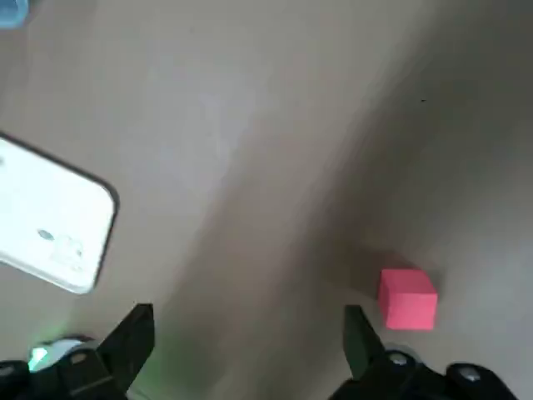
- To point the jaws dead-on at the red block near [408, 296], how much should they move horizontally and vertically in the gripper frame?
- right by 7.5 in and down by 4.1 in
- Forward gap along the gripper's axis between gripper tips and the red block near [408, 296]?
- about 10.3 in
